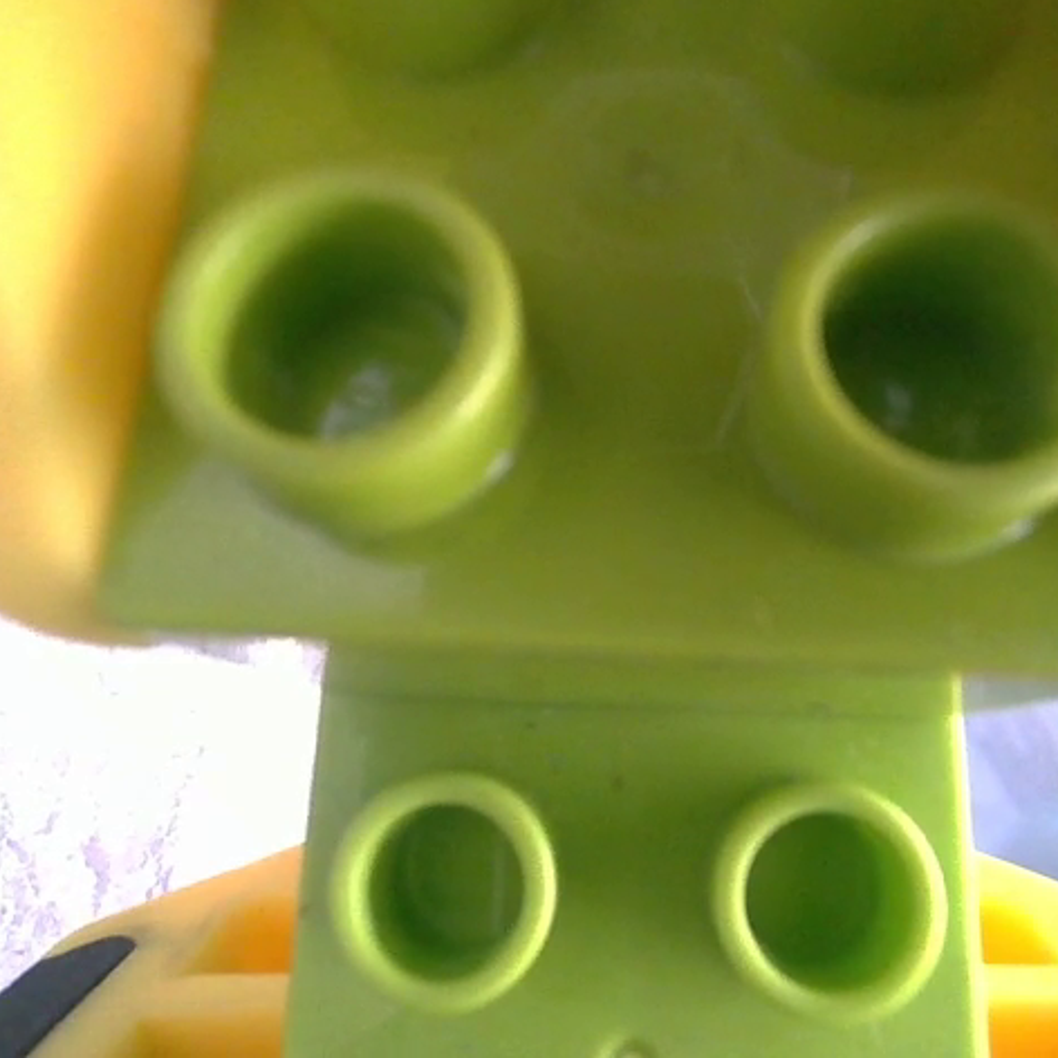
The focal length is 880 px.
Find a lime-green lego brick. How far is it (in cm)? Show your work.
Position in the image: (639, 790)
Edge pixels: (305, 854), (970, 869)
Apparent span = √((970 − 305)² + (869 − 854)²) = 665 px
Physical span ≈ 3.9 cm
Distance from the camera = focal length × physical span ÷ apparent span = 880 × 3.9 ÷ 665 = 5.2 cm
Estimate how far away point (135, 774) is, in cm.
16.8
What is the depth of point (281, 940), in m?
0.063
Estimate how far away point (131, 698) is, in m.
0.171
